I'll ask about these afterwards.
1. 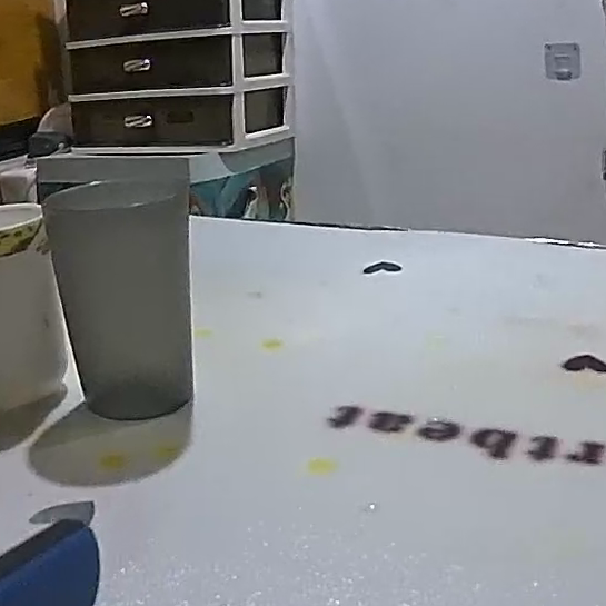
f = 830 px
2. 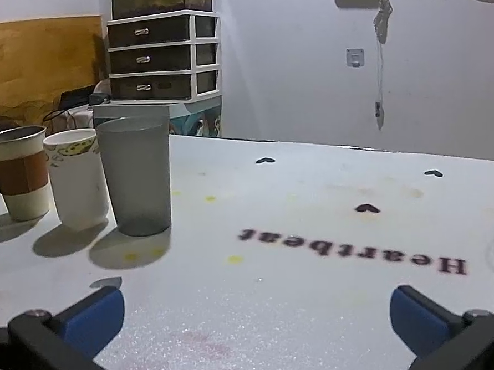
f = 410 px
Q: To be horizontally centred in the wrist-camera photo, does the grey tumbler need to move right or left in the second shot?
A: right
